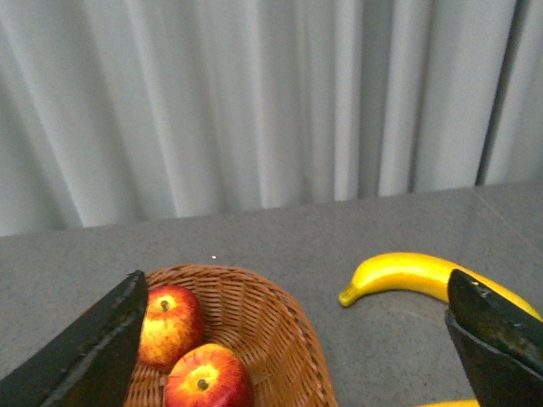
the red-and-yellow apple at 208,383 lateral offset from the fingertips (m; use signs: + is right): -0.046
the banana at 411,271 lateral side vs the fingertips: right
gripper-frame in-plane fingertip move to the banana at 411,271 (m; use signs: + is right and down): [0.165, 0.210]
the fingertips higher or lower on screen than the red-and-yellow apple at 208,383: higher
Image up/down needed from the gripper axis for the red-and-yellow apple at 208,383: down
